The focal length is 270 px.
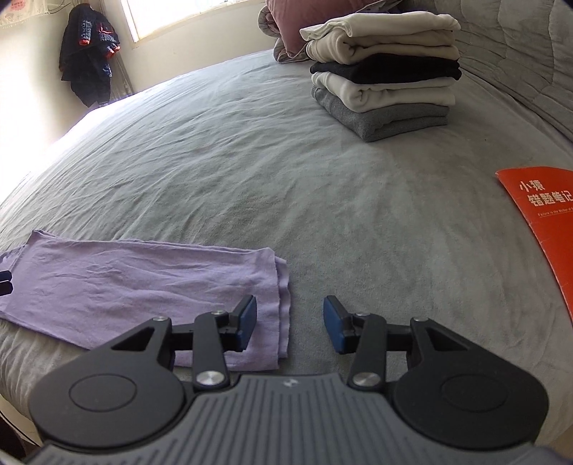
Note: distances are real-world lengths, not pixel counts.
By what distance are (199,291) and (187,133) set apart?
15.41 inches

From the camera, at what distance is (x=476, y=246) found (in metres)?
0.17

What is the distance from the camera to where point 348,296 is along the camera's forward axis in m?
0.17

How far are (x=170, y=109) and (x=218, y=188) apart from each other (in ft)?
1.88

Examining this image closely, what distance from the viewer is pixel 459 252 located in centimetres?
16.9

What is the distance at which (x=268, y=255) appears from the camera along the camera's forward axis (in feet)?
0.65

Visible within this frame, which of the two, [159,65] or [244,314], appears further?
[159,65]

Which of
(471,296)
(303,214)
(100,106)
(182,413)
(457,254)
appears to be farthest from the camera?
(100,106)

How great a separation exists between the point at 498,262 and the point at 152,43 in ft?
9.94

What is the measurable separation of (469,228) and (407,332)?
0.14 meters

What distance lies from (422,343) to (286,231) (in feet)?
0.54

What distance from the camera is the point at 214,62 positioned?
211.3cm

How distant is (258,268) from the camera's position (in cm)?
19.4

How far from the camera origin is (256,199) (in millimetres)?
263

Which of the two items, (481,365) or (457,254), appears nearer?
(481,365)

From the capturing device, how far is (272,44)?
6.581 ft

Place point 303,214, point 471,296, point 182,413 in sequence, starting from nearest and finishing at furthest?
point 182,413 → point 471,296 → point 303,214

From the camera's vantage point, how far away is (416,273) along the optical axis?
16.7 centimetres

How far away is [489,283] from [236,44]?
8.848ft

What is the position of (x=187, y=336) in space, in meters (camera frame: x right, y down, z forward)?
(-0.035, 0.034, 0.084)

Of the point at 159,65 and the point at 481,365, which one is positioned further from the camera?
the point at 159,65

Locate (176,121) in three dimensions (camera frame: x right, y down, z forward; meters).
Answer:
(-0.265, -0.275, 0.550)

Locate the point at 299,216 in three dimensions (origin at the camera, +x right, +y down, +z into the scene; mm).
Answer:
(9, -19, 232)
